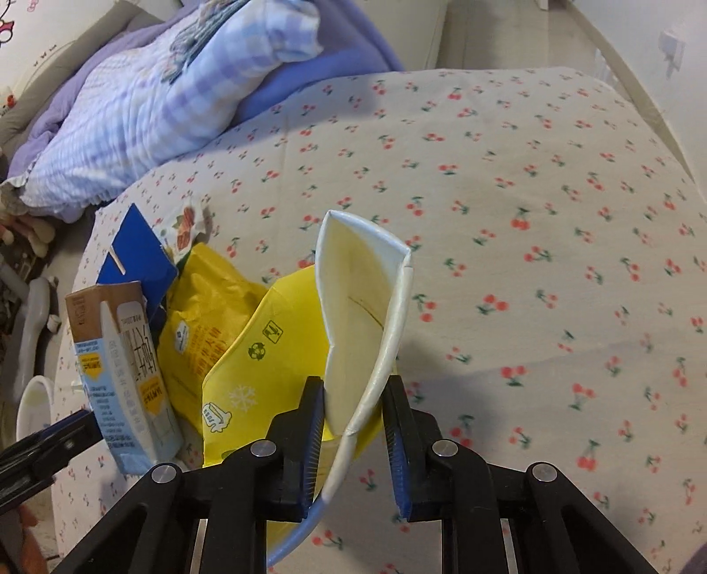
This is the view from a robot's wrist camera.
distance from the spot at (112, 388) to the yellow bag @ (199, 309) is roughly 76 mm
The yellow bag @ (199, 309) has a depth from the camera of 191 mm.
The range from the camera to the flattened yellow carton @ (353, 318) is 98 mm.
